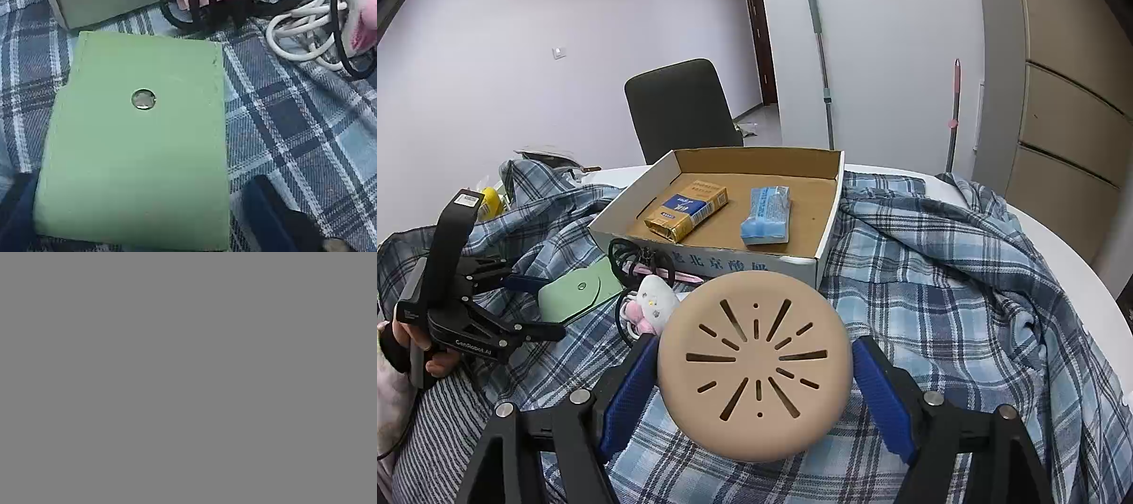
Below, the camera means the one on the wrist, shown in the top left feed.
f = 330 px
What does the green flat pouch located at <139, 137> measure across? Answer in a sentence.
To grasp the green flat pouch located at <139, 137>, the gripper must open about 0.070 metres.

